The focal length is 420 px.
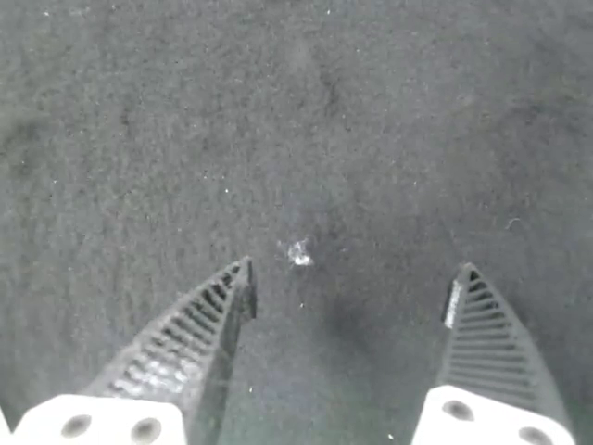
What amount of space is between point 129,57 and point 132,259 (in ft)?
0.28

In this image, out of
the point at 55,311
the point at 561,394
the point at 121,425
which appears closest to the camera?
the point at 121,425

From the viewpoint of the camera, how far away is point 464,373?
0.283 feet

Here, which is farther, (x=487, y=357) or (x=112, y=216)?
(x=112, y=216)

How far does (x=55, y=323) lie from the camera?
0.16 m

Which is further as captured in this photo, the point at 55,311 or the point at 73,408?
the point at 55,311

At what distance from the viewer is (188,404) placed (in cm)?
7.8

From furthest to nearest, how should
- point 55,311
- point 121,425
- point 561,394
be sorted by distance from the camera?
1. point 55,311
2. point 561,394
3. point 121,425

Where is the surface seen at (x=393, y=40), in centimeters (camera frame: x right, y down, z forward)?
(4.0, -6.9, 16.4)

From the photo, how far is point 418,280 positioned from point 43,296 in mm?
137

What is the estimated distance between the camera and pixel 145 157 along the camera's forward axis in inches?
6.53

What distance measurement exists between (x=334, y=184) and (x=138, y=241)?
0.08 meters

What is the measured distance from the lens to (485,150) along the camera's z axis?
0.15 m

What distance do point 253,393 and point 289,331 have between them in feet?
0.08

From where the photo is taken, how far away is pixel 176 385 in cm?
8.2

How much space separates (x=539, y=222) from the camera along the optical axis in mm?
143

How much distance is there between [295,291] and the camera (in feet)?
0.48

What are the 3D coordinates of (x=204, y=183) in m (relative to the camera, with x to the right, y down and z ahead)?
(-0.033, -0.013, 0.160)

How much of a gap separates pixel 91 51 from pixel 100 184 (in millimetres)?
60

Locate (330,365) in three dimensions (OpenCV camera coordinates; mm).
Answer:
(13, 50, 140)

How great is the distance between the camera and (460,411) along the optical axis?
0.08 m

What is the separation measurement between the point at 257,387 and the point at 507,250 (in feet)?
0.32

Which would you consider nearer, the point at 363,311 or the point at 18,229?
the point at 363,311
